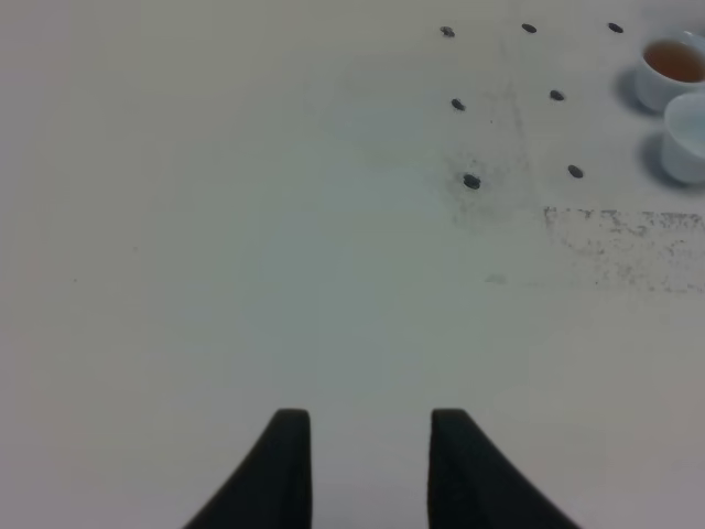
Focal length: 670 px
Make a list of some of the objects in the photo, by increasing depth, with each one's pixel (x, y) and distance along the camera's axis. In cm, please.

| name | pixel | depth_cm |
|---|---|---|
| dark coffee bean | [470, 181] | 44.1 |
| white cup | [653, 89] | 46.4 |

